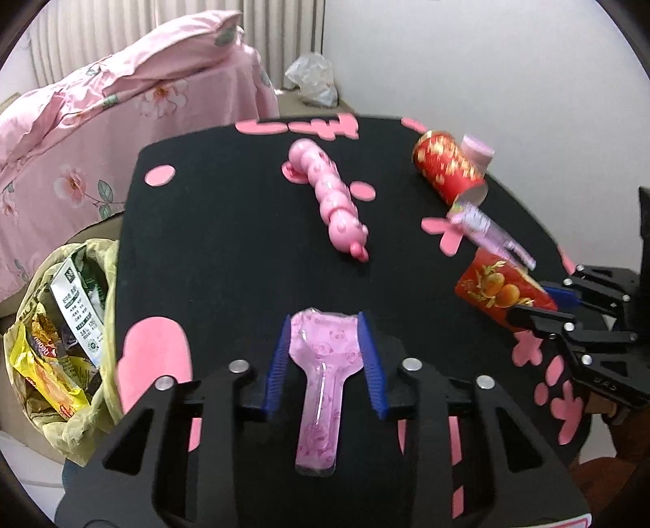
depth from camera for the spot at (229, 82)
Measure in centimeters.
36cm
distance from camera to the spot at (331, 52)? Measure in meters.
1.49m
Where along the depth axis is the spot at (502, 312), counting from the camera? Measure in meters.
0.14m
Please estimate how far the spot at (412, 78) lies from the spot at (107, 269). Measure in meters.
1.25m
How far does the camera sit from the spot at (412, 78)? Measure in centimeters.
87cm
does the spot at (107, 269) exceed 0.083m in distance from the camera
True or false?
true
